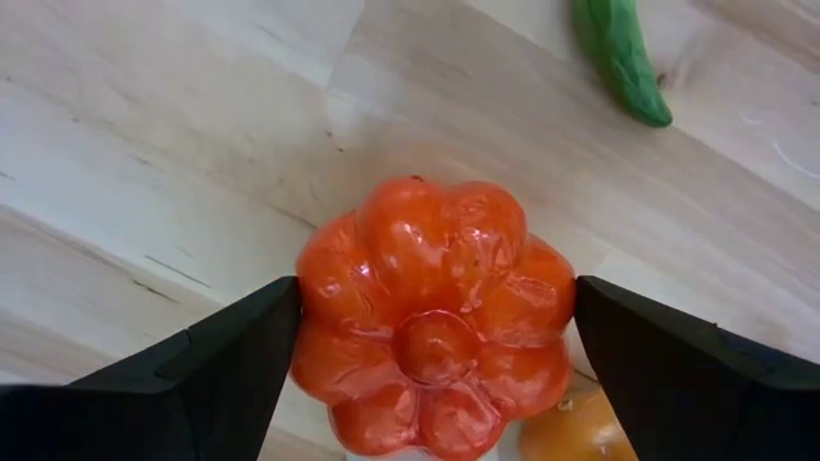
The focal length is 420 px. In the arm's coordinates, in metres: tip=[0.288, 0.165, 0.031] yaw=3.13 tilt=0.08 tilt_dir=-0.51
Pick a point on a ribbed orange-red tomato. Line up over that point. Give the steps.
Ribbed orange-red tomato: at (431, 359)
Going straight down, the gripper lands at: (448, 298)
Gap right in the picture ≈ -0.004 m
Gap up in the picture ≈ -0.005 m
Picture right, in the arm's axes = (cos(yaw), sin(yaw)) = (cos(3.13), sin(3.13)) = (-1.000, 0.012)
Picture up, in the arm's axes = (-sin(yaw), cos(yaw)) = (-0.012, -1.000)
Move = gap right × picture right + gap up × picture up = -0.004 × (-1.000, 0.012) + (-0.005) × (-0.012, -1.000) = (0.004, 0.005) m
Target = tip + move = (0.288, 0.165) + (0.004, 0.005) = (0.292, 0.170) m
Length of the move = √(0.004² + 0.005²) = 0.006 m
Lined up before moving (within 0.02 m)? 0.006 < 0.02, so yes
